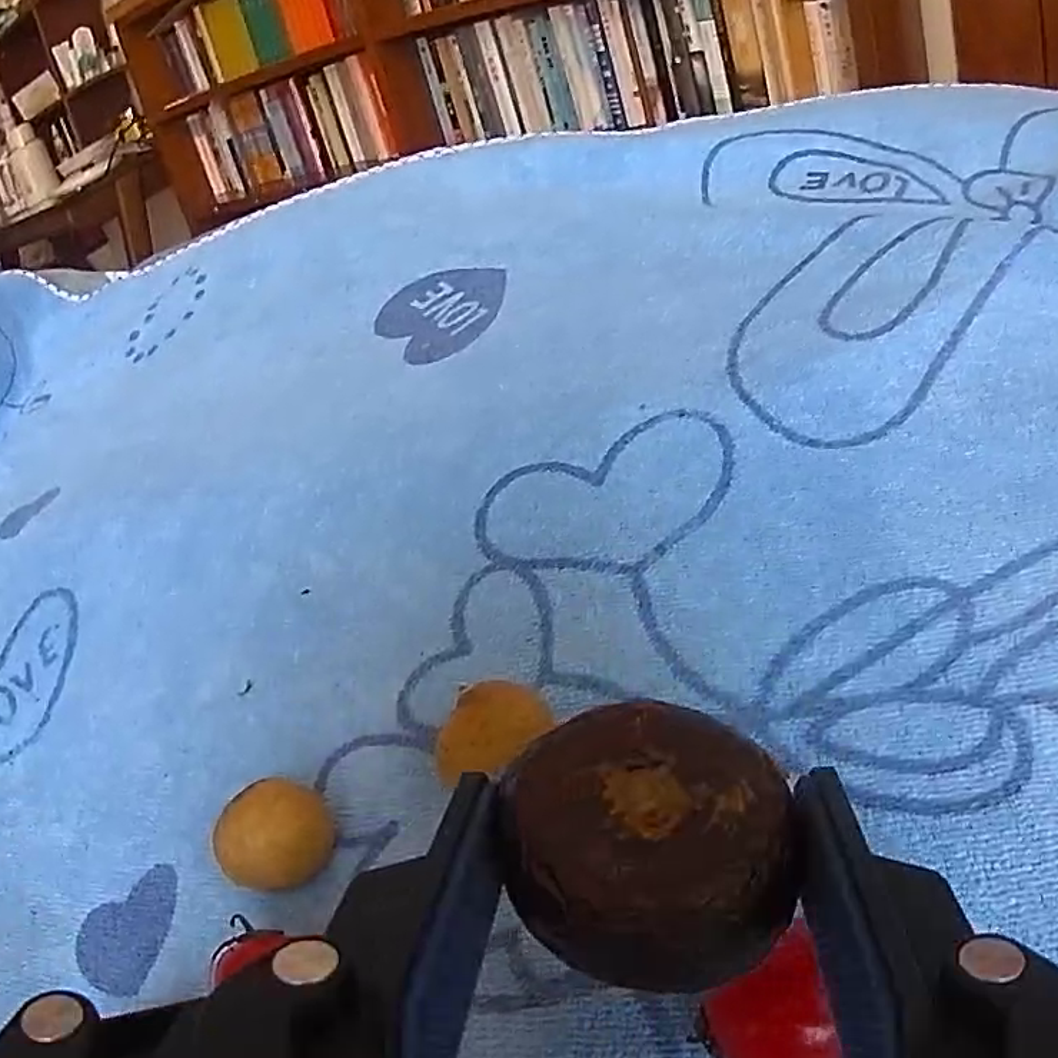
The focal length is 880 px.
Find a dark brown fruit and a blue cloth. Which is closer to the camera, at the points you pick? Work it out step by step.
Dark brown fruit: pixel (652, 867), depth ≈ 10.3 cm
Blue cloth: pixel (922, 435), depth ≈ 24.0 cm
Depths: 10.3 < 24.0
Closer to the camera: dark brown fruit
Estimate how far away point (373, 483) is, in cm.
27.9
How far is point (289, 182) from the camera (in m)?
1.61
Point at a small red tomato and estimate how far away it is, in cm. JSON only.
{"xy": [764, 1022], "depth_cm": 12.3}
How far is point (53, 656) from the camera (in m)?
0.26
